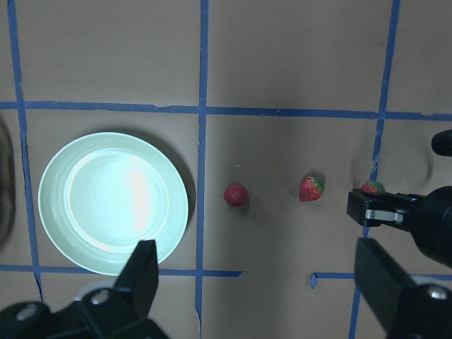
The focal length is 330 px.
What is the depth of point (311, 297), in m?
0.495
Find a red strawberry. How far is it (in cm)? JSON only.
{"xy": [311, 186], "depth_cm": 43.0}
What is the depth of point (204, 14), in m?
0.409
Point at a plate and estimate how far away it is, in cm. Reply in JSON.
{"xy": [111, 192], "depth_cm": 45.0}
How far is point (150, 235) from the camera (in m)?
0.463
